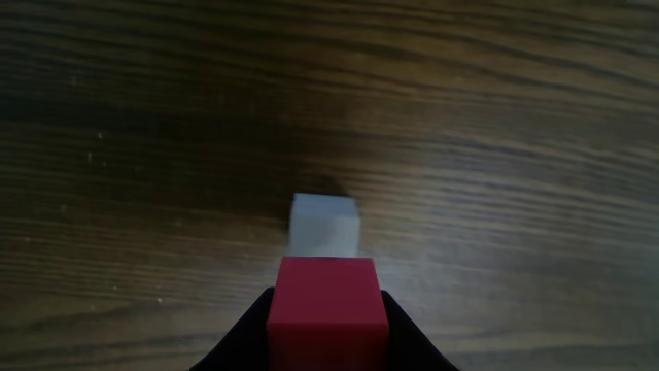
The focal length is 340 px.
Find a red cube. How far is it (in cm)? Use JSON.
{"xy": [327, 325], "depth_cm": 6.9}
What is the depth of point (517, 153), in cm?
14.6
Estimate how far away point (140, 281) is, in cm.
15.7
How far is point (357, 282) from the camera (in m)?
0.081
